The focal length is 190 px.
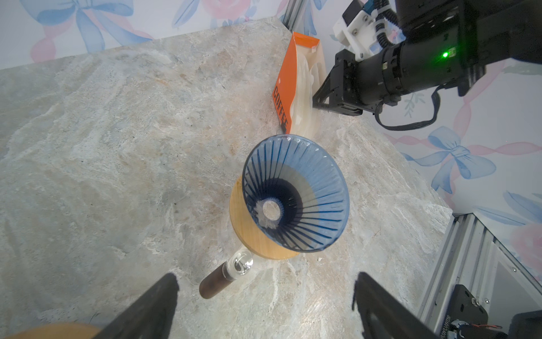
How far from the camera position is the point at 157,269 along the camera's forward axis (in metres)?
0.250

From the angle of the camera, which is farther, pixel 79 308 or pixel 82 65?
pixel 82 65

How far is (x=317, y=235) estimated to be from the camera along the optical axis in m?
0.171

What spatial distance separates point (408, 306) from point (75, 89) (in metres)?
0.666

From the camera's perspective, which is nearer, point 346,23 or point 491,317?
point 346,23

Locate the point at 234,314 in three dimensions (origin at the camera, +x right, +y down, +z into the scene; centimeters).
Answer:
(-4.4, 17.8, 25.6)

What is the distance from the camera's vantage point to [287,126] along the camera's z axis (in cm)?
37.7

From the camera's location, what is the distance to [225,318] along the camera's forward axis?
252 mm

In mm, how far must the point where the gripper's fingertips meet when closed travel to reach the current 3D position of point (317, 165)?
122

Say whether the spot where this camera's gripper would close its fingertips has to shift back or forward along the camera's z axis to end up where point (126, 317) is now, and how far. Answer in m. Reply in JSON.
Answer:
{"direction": "back", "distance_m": 0.029}

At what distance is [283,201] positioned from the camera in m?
0.222

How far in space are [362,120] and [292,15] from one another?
14.78 inches

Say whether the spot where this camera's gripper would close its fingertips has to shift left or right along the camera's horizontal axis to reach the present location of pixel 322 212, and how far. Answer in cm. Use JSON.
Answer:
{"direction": "right", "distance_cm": 5.4}

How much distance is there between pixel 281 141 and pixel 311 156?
34 millimetres

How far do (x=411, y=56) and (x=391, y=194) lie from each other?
1.015ft

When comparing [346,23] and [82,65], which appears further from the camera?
[82,65]

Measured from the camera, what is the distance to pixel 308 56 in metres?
0.344

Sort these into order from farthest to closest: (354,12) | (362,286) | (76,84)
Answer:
(76,84) → (354,12) → (362,286)

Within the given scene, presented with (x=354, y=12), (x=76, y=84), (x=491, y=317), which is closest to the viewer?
(x=354, y=12)

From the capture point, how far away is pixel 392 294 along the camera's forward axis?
13.31 inches

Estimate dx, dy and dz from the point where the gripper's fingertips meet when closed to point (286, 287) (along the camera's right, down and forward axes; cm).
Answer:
(3.0, 11.0, 19.4)

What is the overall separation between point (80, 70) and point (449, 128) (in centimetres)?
76.7

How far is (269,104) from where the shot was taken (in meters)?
0.427

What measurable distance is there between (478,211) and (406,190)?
0.709ft

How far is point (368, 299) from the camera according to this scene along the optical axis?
82 millimetres

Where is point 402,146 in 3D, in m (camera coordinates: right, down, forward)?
(0.390, -0.072, 0.544)

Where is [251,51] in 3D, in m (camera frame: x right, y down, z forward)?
(-0.040, -0.285, 0.478)
